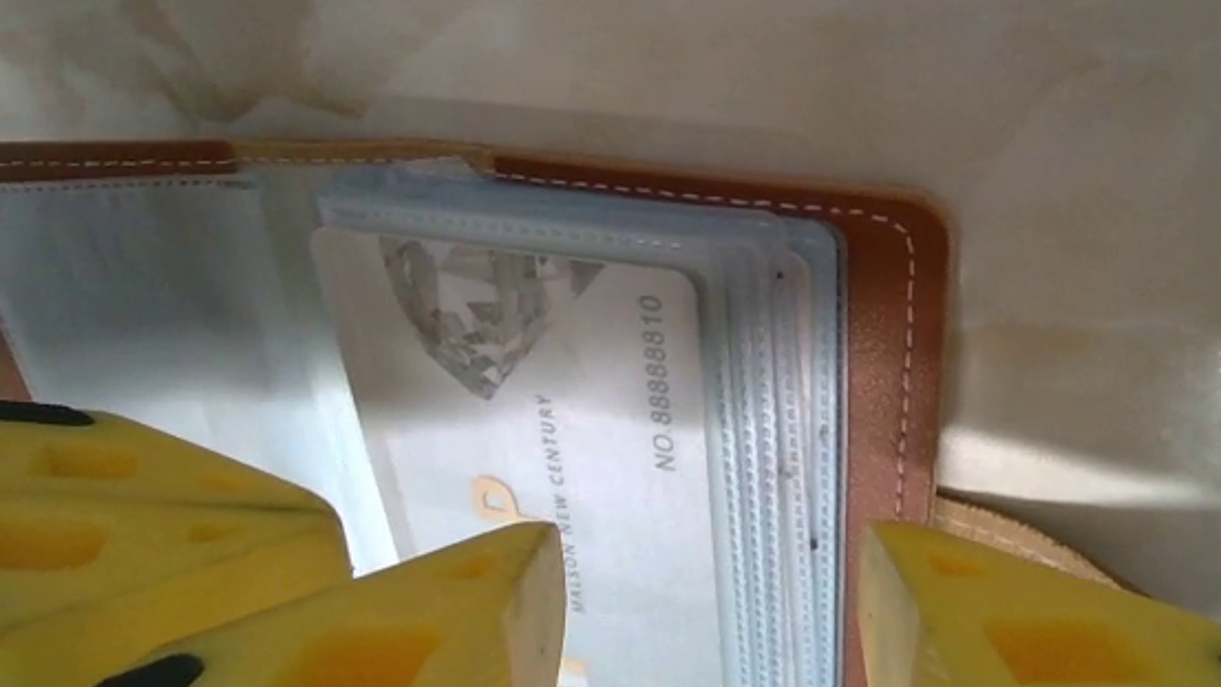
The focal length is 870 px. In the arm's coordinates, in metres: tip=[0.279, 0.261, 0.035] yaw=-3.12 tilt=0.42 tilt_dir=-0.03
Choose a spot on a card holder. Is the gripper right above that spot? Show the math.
Card holder: at (895, 235)
Spot straight below the gripper: (763, 474)
Offset right in the image ≈ 0.012 m
Offset up in the image ≈ 0.031 m
Image right, in the arm's axes = (cos(yaw), sin(yaw)) = (cos(-3.12), sin(-3.12)) = (-1.000, -0.022)
Image up, in the arm's axes = (-sin(yaw), cos(yaw)) = (0.022, -1.000)
Move = offset right × image right + offset up × image up = 0.012 × (-1.000, -0.022) + 0.031 × (0.022, -1.000) = (-0.011, -0.031) m
Target = tip + move = (0.279, 0.261) + (-0.011, -0.031) = (0.268, 0.230) m
Length of the move = √((-0.011)² + (-0.031)²) = 0.033 m
Lined up (within 0.02 m)? 0.033 ≥ 0.02, so no
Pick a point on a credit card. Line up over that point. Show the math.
Credit card: at (526, 385)
Spot straight below the gripper: (763, 474)
Offset right in the image ≈ -0.030 m
Offset up in the image ≈ 0.007 m
Image right, in the arm's axes = (cos(yaw), sin(yaw)) = (cos(-3.12), sin(-3.12)) = (-1.000, -0.022)
Image up, in the arm's axes = (-sin(yaw), cos(yaw)) = (0.022, -1.000)
Move = offset right × image right + offset up × image up = -0.030 × (-1.000, -0.022) + 0.007 × (0.022, -1.000) = (0.030, -0.006) m
Target = tip + move = (0.279, 0.261) + (0.030, -0.006) = (0.309, 0.255) m
Length of the move = √(0.030² + (-0.006)²) = 0.031 m
Already lined up (within 0.02 m)? 0.031 ≥ 0.02, so no
